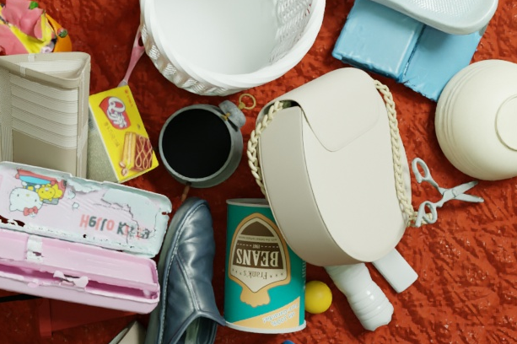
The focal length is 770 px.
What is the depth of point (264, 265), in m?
0.870
